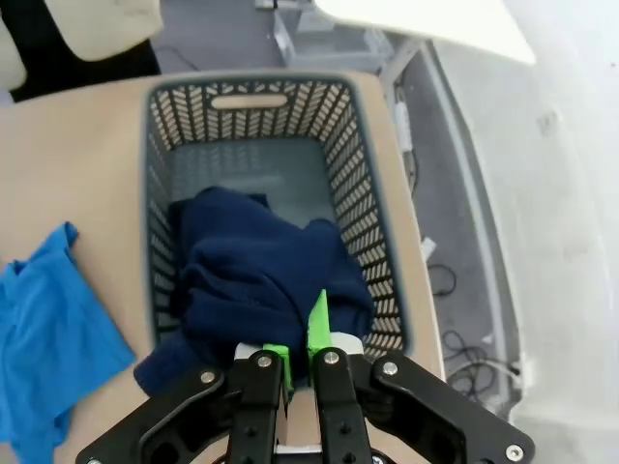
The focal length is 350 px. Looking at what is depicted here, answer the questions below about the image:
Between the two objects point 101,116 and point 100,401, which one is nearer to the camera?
point 100,401

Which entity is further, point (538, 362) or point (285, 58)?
point (285, 58)

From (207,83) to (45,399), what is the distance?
1.254 feet

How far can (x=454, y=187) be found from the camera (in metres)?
1.60

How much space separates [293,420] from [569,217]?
1.29 m

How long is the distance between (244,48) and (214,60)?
16.6 cm

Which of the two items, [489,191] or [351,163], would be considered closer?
[351,163]

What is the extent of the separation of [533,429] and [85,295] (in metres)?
1.66

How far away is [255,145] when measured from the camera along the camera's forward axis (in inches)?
17.26

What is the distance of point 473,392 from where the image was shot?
1377 millimetres

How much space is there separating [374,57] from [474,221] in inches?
37.67

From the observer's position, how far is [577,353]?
106.2 cm

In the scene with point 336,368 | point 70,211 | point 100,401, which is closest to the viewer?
point 336,368

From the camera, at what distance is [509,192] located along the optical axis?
1423 mm

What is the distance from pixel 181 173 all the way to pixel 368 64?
4.942 ft

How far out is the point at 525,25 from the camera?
1.09 meters

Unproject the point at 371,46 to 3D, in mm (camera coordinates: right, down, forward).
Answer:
(323, -1014, 1625)

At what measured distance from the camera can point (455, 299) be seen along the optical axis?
1456 millimetres

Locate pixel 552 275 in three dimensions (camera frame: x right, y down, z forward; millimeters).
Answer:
(1004, 145, 1208)

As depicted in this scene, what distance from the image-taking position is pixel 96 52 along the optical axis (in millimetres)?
461

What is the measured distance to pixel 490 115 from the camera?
4.777 ft

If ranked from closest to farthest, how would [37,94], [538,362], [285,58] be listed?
[37,94] < [538,362] < [285,58]

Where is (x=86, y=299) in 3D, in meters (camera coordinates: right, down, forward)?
(-0.247, 0.064, 0.331)
